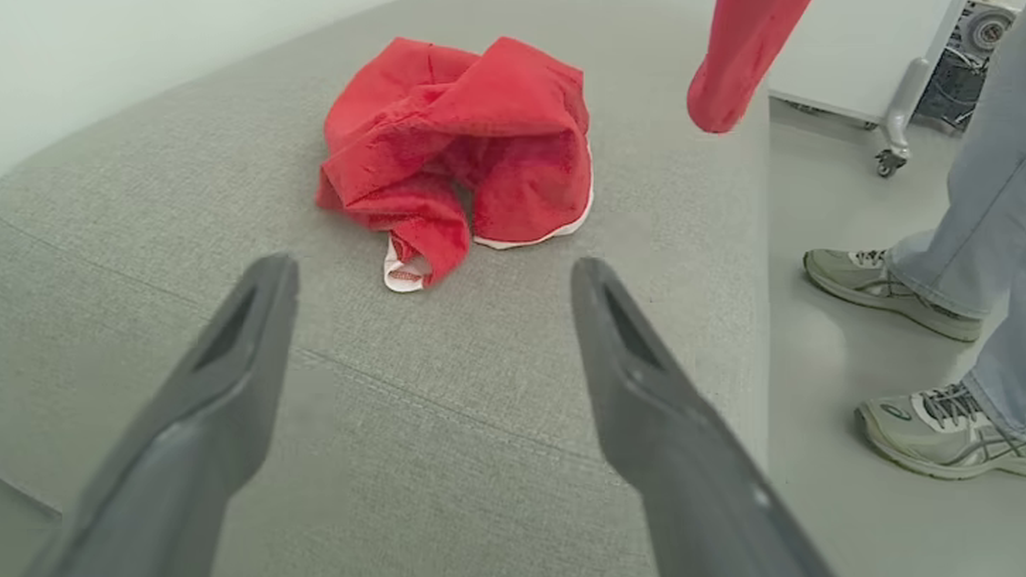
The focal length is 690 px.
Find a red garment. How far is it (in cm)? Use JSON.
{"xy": [445, 119], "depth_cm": 38.2}
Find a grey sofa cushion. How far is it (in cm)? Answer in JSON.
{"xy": [433, 536], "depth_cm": 37.4}
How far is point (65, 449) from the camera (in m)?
0.455
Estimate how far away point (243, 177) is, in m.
0.471
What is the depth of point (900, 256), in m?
1.045
